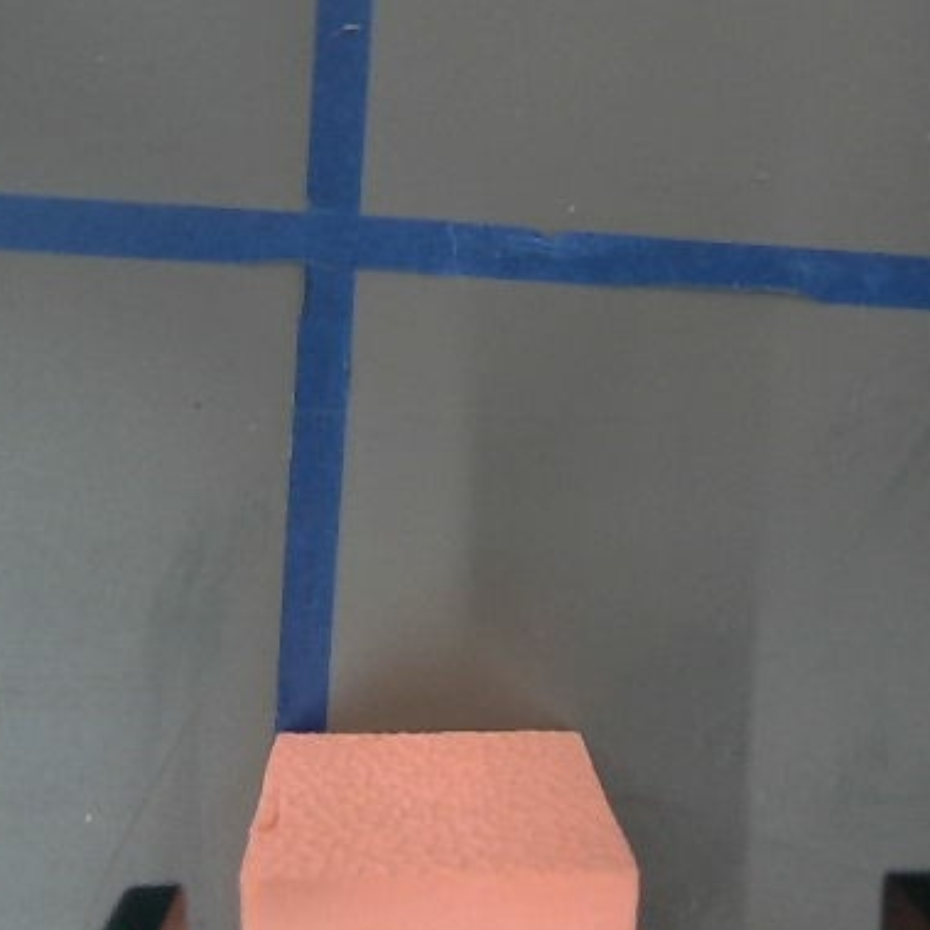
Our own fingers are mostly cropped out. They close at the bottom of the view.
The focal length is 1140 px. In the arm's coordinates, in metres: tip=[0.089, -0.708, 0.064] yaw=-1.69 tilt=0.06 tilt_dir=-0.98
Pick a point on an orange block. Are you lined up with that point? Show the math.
Orange block: pixel (440, 882)
Spot straight below the gripper: (521, 885)
Error right in the image ≈ -0.012 m
Error up in the image ≈ 0.001 m
Image right, in the arm's axes = (cos(yaw), sin(yaw)) = (cos(-1.69), sin(-1.69)) = (-0.119, -0.993)
Image up, in the arm's axes = (-sin(yaw), cos(yaw)) = (0.993, -0.119)
Move = error right * image right + error up * image up = -0.012 * (-0.119, -0.993) + 0.001 * (0.993, -0.119) = (0.002, 0.012) m
Goal = tip + move = (0.089, -0.708) + (0.002, 0.012) = (0.091, -0.696) m
Length of the move = sqrt(0.002^2 + 0.012^2) = 0.012 m
Lined up (within 0.02 m)? 0.012 < 0.02, so yes
